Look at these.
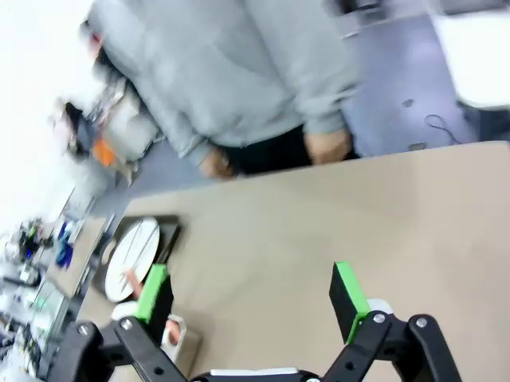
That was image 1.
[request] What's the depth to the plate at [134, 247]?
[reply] I'd estimate 0.800 metres.
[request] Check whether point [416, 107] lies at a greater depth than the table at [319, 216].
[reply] Yes.
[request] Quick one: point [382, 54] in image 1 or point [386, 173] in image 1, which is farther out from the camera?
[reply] It would be point [382, 54] in image 1.
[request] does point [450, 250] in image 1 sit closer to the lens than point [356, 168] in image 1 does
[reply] Yes.
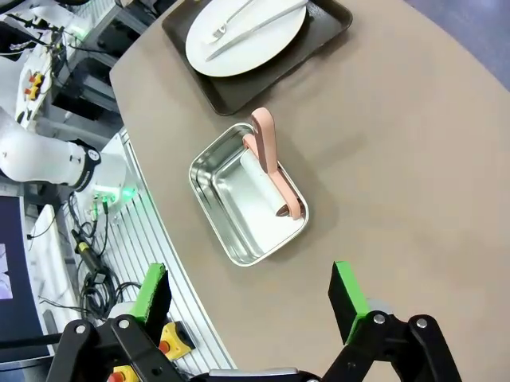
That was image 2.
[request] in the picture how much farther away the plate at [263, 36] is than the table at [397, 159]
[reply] Approximately 0.106 metres.
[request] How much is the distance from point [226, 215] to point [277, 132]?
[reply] approx 0.150 metres
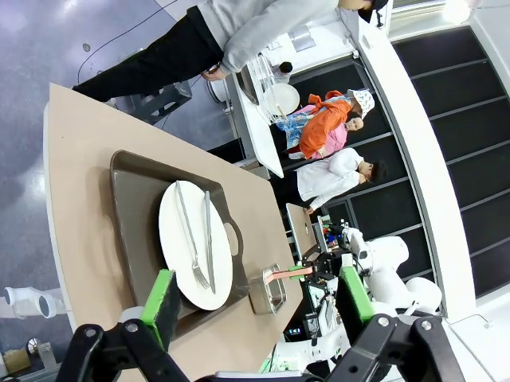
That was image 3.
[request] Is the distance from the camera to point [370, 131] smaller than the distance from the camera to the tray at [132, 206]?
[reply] No.
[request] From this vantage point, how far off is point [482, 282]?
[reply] Estimated at 3.584 metres.
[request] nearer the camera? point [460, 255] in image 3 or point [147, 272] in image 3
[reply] It's point [147, 272] in image 3.
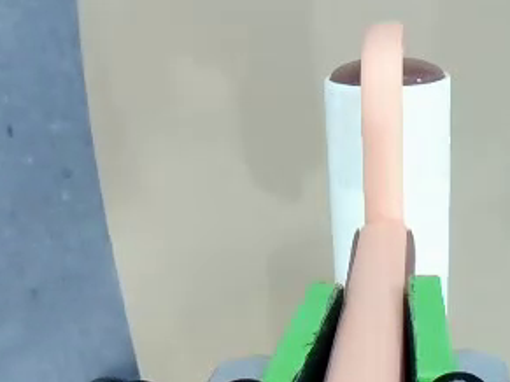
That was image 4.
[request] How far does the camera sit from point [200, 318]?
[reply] Its depth is about 0.358 metres.
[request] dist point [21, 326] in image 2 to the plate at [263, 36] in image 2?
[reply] Estimated: 1.038 metres.
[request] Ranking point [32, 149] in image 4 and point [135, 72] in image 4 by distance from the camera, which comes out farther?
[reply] It would be point [32, 149] in image 4.
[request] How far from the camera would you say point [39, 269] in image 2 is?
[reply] The camera is 0.909 metres from point [39, 269] in image 2.
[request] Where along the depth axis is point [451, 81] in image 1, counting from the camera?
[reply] Around 1.476 metres.
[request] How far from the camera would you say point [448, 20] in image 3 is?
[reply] Estimated at 3.693 metres.
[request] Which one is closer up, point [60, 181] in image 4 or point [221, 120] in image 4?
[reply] It's point [221, 120] in image 4.
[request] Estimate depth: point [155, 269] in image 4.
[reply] Roughly 0.350 metres from the viewpoint.
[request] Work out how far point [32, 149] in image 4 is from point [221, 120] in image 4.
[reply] 0.840 metres or so.
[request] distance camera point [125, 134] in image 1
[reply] About 3.745 metres from the camera.
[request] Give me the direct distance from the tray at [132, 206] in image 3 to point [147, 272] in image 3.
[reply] I get 0.104 metres.
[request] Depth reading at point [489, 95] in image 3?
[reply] 3.682 metres or so.
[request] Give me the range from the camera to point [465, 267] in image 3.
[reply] Approximately 3.689 metres.
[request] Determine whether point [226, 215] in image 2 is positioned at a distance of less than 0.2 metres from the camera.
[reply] No.
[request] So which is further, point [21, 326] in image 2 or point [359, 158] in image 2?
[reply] I'd go with point [21, 326] in image 2.
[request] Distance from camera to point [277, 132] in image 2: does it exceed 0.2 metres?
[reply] Yes.
